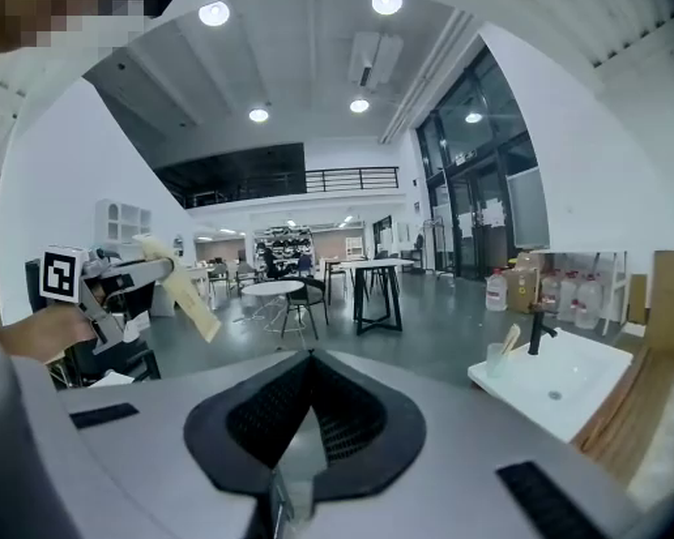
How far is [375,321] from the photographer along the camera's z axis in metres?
2.339

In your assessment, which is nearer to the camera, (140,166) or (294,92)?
(140,166)

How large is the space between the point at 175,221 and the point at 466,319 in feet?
18.627

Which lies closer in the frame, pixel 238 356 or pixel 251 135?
pixel 238 356

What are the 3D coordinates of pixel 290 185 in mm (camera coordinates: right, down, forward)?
(-1634, -3013, 6555)

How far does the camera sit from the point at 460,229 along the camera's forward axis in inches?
176.12

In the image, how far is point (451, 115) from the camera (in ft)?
12.567

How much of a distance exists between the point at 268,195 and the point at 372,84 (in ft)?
16.126

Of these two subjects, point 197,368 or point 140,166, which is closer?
point 197,368

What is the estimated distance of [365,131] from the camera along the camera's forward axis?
6177 mm

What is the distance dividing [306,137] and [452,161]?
4753 mm

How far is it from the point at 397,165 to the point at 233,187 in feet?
20.412

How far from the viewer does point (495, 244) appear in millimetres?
3470

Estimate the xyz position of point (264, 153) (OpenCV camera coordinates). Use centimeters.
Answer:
(-275.2, -452.7, 655.1)

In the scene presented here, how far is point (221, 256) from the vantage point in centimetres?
814.6

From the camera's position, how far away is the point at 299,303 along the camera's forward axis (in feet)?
6.885

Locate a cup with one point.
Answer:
(494, 354)

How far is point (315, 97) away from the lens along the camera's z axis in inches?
198.59
